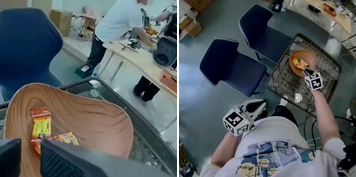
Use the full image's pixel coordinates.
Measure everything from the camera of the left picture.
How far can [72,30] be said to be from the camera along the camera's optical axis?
12.527ft

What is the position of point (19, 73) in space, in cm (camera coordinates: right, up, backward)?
(-39.6, 8.9, -63.0)

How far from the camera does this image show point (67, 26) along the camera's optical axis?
3.22m

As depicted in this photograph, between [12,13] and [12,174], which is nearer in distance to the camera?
[12,174]

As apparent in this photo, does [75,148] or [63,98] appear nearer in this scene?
[75,148]

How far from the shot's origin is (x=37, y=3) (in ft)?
8.05

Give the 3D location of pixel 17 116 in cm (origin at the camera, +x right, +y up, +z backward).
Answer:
(-13.2, -5.7, -20.3)

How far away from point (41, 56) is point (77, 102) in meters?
0.50

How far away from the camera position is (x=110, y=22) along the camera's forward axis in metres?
1.38

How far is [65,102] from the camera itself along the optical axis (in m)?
0.29

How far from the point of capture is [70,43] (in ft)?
10.11

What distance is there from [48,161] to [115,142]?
0.626 ft

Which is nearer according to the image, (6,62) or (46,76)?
(6,62)

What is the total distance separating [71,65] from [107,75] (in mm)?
876

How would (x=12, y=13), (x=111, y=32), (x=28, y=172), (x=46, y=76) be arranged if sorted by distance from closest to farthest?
(x=28, y=172) → (x=12, y=13) → (x=46, y=76) → (x=111, y=32)

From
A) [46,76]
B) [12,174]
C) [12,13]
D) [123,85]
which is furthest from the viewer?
[123,85]

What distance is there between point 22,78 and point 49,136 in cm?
56.2

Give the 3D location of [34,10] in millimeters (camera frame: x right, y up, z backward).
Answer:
(-261, 438, -546)

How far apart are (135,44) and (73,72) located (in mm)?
973

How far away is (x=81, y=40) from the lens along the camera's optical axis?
347.8cm

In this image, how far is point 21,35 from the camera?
1.694 feet

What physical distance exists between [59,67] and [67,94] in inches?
59.66

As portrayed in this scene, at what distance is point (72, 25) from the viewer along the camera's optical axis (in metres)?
3.66
